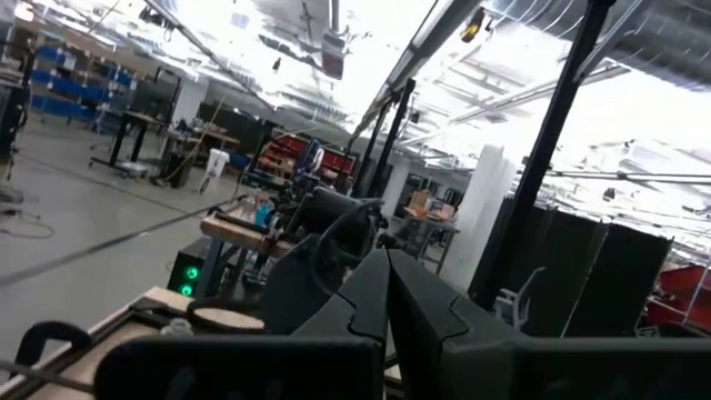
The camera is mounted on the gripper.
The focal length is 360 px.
Checking: how far is the spot at [471, 197] from my camera right now (centimeters)? Use a full sentence.

From the viewpoint of this photo, the spot at [471, 197] is 505 cm away.

Tell me the distance between the camera and the spot at [154, 67]. Measure in centimeters. Use a full sentence.

In this image, the depth of the spot at [154, 67] is roughly 513 cm.

Which is farther away in this picture, the spot at [646, 127] or the spot at [478, 129]? Use a full sentence.

Out of the spot at [646, 127] and the spot at [478, 129], the one further from the camera is the spot at [478, 129].

1000 cm: is the spot at [118, 195] farther than that from the camera?

no

What's the camera depth reading for the spot at [167, 45] (centimeters)? Use a full sentence.

Seen from the camera, the spot at [167, 45] lies at a depth of 500 cm.

Tell me the distance from the viewpoint to the spot at [24, 310]. Measure in centimeters. Use a full sentence.

The spot at [24, 310] lies at roughly 192 cm from the camera.

how far between the spot at [167, 45] and the spot at [646, 127]
Measure in centimeters. Use a full sentence.

A string stretched from the spot at [167, 45] to the spot at [646, 127] would measure 597 cm.

